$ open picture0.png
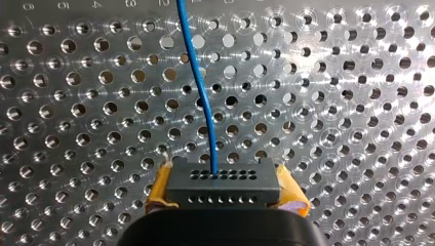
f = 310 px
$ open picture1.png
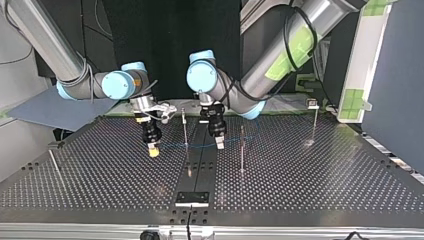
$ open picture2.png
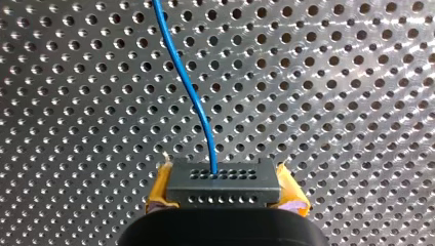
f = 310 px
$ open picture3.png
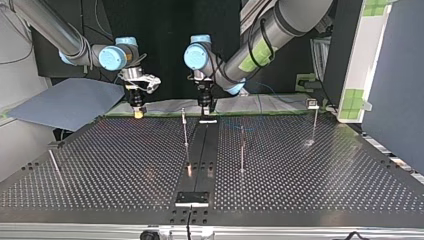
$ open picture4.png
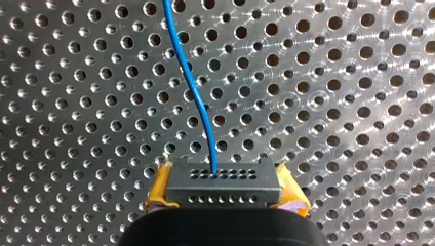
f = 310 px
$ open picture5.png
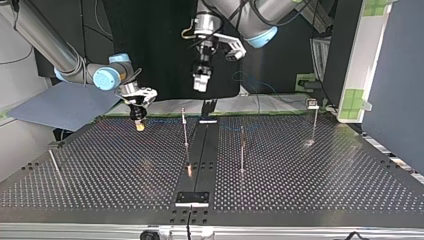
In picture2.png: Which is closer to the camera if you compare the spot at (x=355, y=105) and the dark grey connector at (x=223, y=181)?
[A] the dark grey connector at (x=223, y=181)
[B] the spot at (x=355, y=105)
[A] the dark grey connector at (x=223, y=181)
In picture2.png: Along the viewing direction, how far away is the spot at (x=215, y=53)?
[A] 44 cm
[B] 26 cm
[B] 26 cm
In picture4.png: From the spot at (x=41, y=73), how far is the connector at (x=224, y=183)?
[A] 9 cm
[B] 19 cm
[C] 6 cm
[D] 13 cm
[B] 19 cm
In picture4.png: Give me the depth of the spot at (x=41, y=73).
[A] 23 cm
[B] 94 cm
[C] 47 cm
[A] 23 cm
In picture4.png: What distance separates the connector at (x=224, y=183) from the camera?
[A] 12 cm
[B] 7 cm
[A] 12 cm
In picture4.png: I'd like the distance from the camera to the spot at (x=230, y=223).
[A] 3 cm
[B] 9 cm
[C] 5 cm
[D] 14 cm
[B] 9 cm
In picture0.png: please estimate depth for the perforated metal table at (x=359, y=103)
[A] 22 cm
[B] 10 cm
[A] 22 cm
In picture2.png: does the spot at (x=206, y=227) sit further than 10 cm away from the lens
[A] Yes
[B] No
[B] No
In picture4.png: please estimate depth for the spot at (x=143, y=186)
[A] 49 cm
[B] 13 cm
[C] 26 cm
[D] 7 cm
[C] 26 cm
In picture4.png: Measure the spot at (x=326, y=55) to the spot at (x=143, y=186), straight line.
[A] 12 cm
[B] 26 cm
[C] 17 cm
[C] 17 cm
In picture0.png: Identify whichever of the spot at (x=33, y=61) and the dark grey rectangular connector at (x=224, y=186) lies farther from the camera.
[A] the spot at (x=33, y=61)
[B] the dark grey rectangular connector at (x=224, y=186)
[A] the spot at (x=33, y=61)
